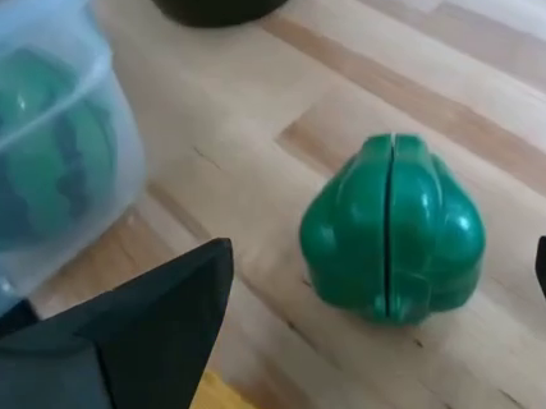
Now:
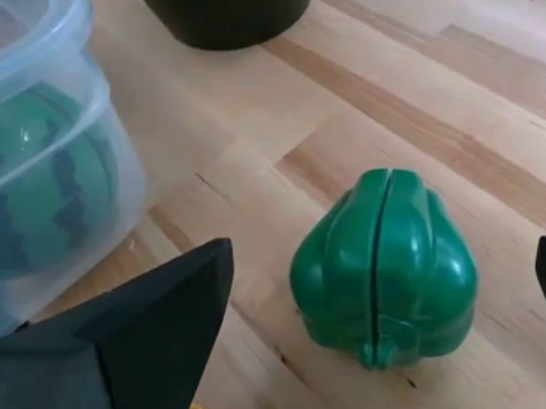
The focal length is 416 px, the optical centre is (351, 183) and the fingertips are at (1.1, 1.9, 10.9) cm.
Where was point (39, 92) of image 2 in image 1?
[35, 54]
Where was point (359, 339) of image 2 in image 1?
[372, 294]
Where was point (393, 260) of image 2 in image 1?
[405, 214]
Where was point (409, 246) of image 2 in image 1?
[420, 201]
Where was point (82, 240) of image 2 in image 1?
[84, 212]
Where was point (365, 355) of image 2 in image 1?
[377, 309]
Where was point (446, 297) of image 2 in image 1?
[456, 251]
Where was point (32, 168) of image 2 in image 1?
[33, 131]
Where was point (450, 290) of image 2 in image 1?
[460, 245]
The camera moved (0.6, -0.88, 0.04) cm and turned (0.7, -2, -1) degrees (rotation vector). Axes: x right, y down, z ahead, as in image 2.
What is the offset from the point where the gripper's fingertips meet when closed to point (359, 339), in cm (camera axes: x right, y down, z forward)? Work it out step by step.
Same point in image 1: (372, 294)
Lens distortion: small
Without the rotation = (372, 294) rotated by (-0.7, 2, 1) degrees = (385, 300)
Parallax in y = 300 - 339 = -39 px
Pixels from centre = 300 - 183 = 117 px
Depth = (focal length * move down - pixels from centre * move ahead) / parallax = (416 * (-0.88) - 117 * 0.04) / (-39) = (-366.08 - 4.68) / (-39) = -370.76 / (-39) = 9.5 cm
Right of the camera = (x - centre x) * depth / focal length = (359 - 351) * 9.5 / 416 = 0.2 cm
Down from the camera = (y - centre y) * depth / focal length = (339 - 183) * 9.5 / 416 = 3.6 cm
Offset = (right, down, depth) - fingertips = (0.2, 3.6, 9.5) - (1.1, 1.9, 10.9) = (-0.9, 1.7, -1.4) cm
Is that point where the fingertips would close? maybe
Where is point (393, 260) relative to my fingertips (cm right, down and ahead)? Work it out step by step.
Same point in image 1: (405, 214)
Lens distortion: small
Without the rotation = (405, 214) rotated by (-0.7, 2, 1) degrees = (419, 220)
Parallax in y = 220 - 260 = -40 px
Pixels from centre = 220 - 183 = 37 px
Depth = (focal length * move down - pixels from centre * move ahead) / parallax = (416 * (-0.88) - 37 * 0.04) / (-40) = (-366.08 - 1.48) / (-40) = -367.56 / (-40) = 9.2 cm
Right of the camera = (x - centre x) * depth / focal length = (393 - 351) * 9.2 / 416 = 0.9 cm
Down from the camera = (y - centre y) * depth / focal length = (260 - 183) * 9.2 / 416 = 1.7 cm
Offset = (right, down, depth) - fingertips = (0.9, 1.7, 9.2) - (1.1, 1.9, 10.9) = (-0.2, -0.2, -1.7) cm
Is that point where the fingertips would close? yes
